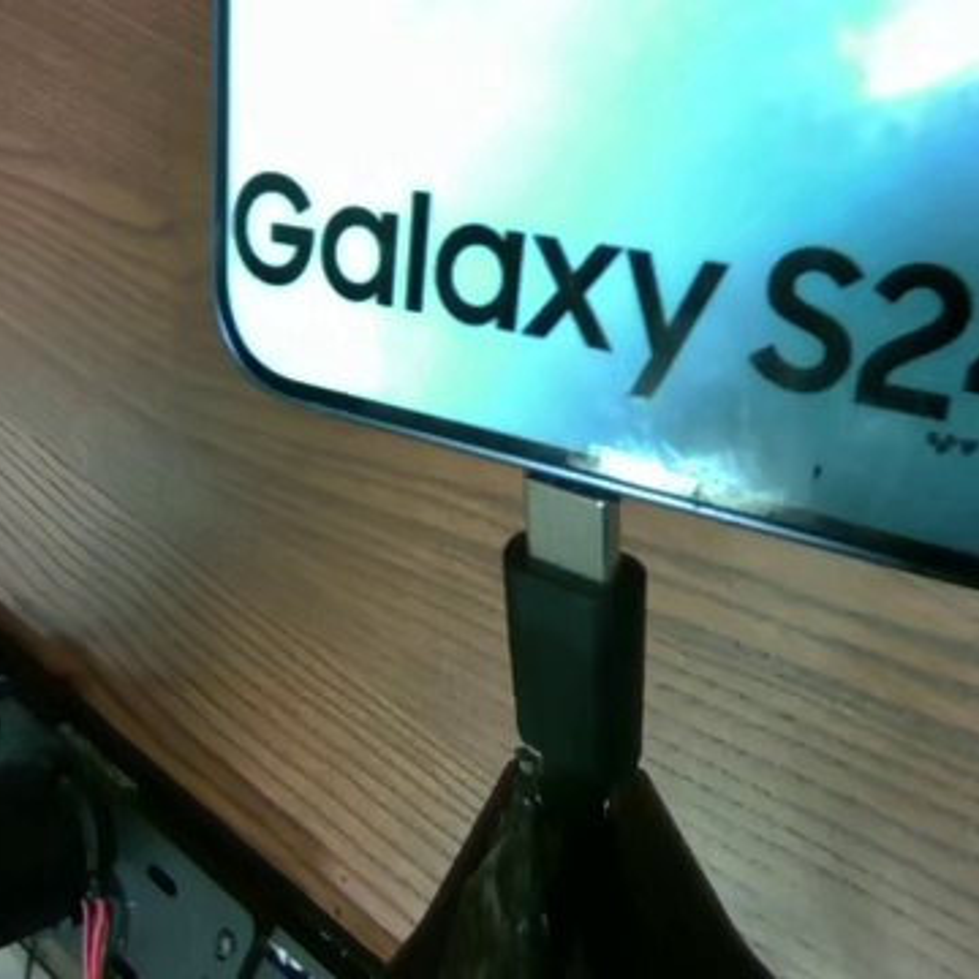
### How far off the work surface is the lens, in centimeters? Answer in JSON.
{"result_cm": 26.9}

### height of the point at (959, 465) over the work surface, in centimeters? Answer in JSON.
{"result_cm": 20.9}

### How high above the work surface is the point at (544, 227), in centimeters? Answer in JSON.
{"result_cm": 21.3}

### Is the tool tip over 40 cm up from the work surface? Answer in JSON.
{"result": false}

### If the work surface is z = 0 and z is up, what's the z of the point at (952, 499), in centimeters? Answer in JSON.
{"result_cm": 20.8}

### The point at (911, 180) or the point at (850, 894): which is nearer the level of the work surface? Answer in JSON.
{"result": "point at (850, 894)"}

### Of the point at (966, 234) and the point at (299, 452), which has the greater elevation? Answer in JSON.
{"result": "point at (966, 234)"}

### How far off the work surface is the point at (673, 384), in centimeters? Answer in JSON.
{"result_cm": 21.0}

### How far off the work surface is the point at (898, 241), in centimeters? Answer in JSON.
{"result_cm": 21.2}

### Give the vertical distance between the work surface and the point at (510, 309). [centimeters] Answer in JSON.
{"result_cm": 21.1}

